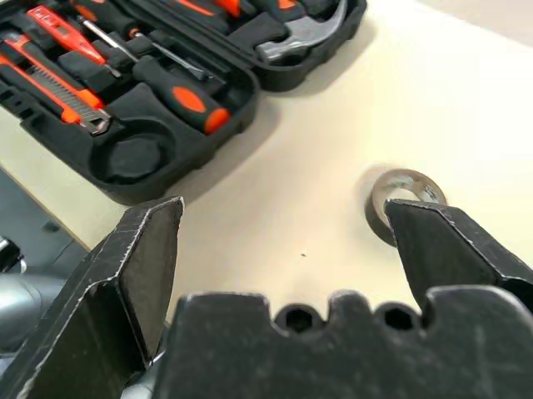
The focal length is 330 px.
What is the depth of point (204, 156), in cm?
23.8
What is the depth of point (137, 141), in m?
0.239
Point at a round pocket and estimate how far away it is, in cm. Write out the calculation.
Position in the image: (132, 155)
Opposite edges: (95, 176), (170, 133)
Size in pixels = sqrt((170 - 95)^2 + (176 - 133)^2) = 86 px
True size: about 5.9 cm
Depth = focal length * true size / size in pixels = 330 * 5.9 / 86 = 22.6 cm
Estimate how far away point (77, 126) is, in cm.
23.2
